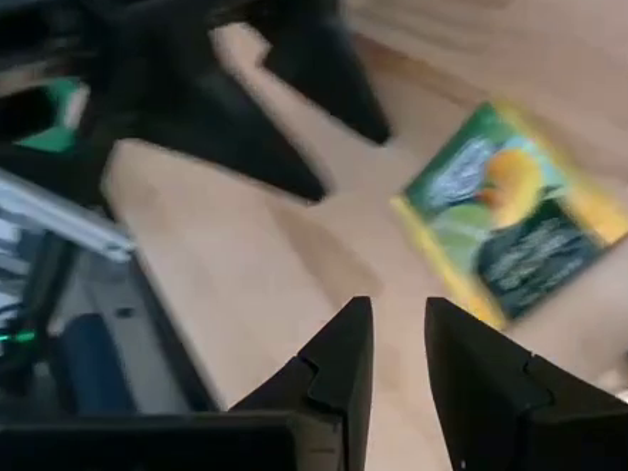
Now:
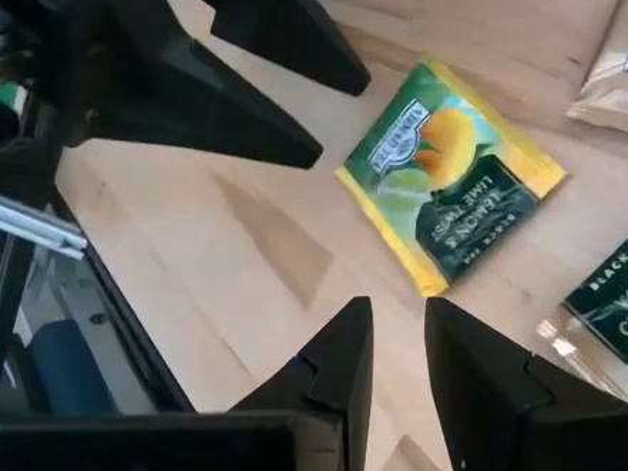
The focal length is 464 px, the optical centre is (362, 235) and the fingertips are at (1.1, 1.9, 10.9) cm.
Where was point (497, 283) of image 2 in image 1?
[560, 327]
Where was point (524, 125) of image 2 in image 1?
[593, 172]
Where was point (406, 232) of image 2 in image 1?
[463, 268]
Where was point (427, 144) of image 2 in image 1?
[490, 182]
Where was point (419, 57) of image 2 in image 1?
[485, 95]
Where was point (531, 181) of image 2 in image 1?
[598, 228]
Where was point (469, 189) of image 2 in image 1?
[530, 231]
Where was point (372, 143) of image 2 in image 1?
[433, 174]
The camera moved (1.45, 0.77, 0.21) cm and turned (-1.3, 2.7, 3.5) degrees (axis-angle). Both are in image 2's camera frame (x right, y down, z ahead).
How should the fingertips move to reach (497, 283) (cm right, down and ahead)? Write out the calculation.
In image 1: (560, 327)
Lens distortion: small
Without the rotation = (560, 327) rotated by (1.3, -2.7, -3.5) degrees = (539, 303)
Disparity in x = 539 - 497 = 42 px
Pixels from centre = 539 - 362 = 177 px
Depth = (focal length * move right - pixels from centre * move ahead) / disparity = (464 * 1.45 - 177 * 0.21) / 42 = (672.8 - 37.17) / 42 = 635.63 / 42 = 15.1 cm
Right of the camera = (x - centre x) * depth / focal length = (497 - 362) * 15.1 / 464 = 4.4 cm
Down from the camera = (y - centre y) * depth / focal length = (283 - 235) * 15.1 / 464 = 1.6 cm
From the fingertips = (right, down, depth) - fingertips = (4.4, 1.6, 15.1) - (1.1, 1.9, 10.9) = (3.3, -0.3, 4.2) cm
Would closing now pinch that exact spot? no
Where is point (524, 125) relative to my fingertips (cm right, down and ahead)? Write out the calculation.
In image 1: (593, 172)
Lens distortion: small
Without the rotation = (593, 172) rotated by (1.3, -2.7, -3.5) degrees = (563, 150)
Disparity in x = 563 - 524 = 39 px
Pixels from centre = 563 - 362 = 201 px
Depth = (focal length * move right - pixels from centre * move ahead) / disparity = (464 * 1.45 - 201 * 0.21) / 39 = (672.8 - 42.21) / 39 = 630.59 / 39 = 16.2 cm
Right of the camera = (x - centre x) * depth / focal length = (524 - 362) * 16.2 / 464 = 5.7 cm
Down from the camera = (y - centre y) * depth / focal length = (125 - 235) * 16.2 / 464 = -3.8 cm
From the fingertips = (right, down, depth) - fingertips = (5.7, -3.8, 16.2) - (1.1, 1.9, 10.9) = (4.6, -5.7, 5.3) cm
Would closing now pinch that exact spot? no
